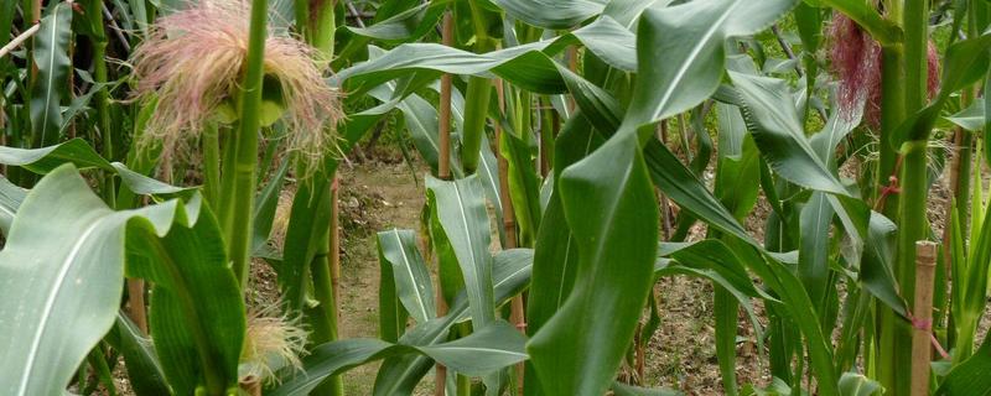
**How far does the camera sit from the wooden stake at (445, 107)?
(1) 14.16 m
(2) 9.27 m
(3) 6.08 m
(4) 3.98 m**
4

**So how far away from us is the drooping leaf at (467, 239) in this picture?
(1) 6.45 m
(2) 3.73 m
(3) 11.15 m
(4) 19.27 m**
2

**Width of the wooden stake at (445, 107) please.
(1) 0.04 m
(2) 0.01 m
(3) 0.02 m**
3

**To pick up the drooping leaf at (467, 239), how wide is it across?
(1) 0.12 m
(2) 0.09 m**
2

